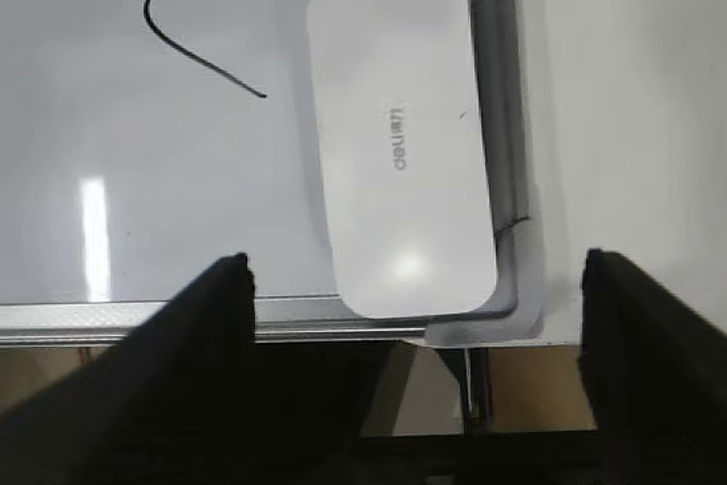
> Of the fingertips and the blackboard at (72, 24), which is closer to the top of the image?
The blackboard at (72, 24).
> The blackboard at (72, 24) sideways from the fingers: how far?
Left by 144 millimetres.
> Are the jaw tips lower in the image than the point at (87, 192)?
Yes.
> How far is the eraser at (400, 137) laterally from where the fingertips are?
Left by 3 millimetres.
